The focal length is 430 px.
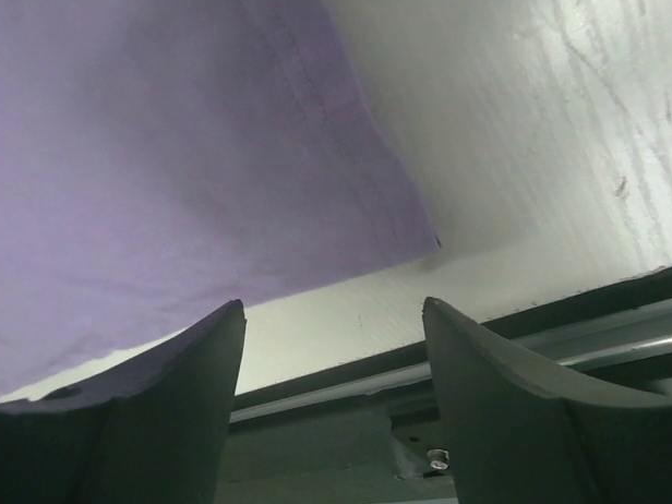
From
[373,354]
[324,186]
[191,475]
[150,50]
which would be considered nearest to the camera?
[191,475]

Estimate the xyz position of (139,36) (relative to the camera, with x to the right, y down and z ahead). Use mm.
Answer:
(-53, -58, 116)

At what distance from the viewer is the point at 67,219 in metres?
0.172

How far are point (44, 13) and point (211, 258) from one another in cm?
9.2

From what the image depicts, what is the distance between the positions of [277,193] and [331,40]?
0.053 m

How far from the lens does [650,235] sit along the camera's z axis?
137 millimetres

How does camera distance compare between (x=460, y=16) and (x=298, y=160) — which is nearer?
(x=460, y=16)

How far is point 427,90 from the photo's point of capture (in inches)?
4.58

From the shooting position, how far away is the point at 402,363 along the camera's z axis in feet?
0.676

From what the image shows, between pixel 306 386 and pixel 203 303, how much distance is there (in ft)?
0.256

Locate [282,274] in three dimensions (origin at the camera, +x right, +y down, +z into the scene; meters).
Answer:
(-0.022, 0.009, 0.174)

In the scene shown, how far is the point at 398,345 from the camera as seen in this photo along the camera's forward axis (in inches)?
7.75

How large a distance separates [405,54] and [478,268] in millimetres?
81

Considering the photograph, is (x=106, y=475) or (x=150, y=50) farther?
(x=150, y=50)

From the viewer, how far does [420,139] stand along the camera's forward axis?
0.412 feet

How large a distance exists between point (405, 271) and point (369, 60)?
0.078 meters

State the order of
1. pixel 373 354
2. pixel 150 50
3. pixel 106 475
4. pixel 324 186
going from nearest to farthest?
pixel 106 475, pixel 150 50, pixel 324 186, pixel 373 354

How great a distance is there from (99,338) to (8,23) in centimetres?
16.5

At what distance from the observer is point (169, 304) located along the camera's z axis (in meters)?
0.201

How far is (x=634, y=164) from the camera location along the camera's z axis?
0.400 feet

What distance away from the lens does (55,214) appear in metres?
0.171

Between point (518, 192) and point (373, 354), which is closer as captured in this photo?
point (518, 192)

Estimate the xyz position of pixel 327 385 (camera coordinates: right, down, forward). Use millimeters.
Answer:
(-5, 71, 232)
